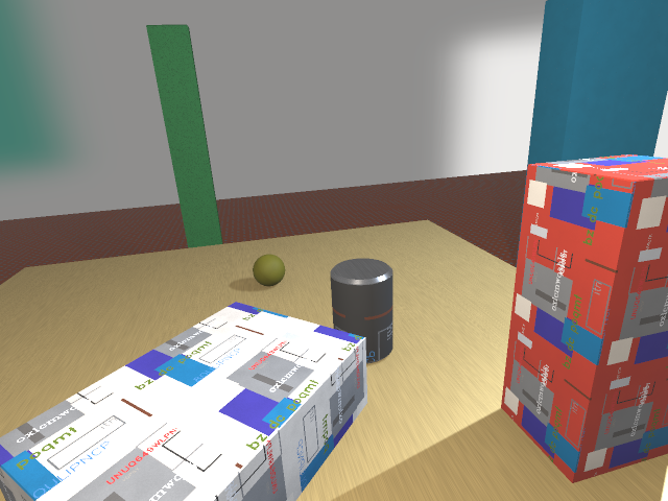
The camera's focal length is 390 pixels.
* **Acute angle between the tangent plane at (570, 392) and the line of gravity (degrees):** 0
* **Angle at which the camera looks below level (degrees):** 20
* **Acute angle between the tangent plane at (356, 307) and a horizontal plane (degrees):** 90
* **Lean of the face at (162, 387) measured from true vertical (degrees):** 90
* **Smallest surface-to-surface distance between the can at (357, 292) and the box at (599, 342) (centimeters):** 13.5
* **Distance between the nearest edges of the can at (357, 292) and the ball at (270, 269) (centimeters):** 19.4
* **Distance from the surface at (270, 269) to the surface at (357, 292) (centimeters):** 26.6
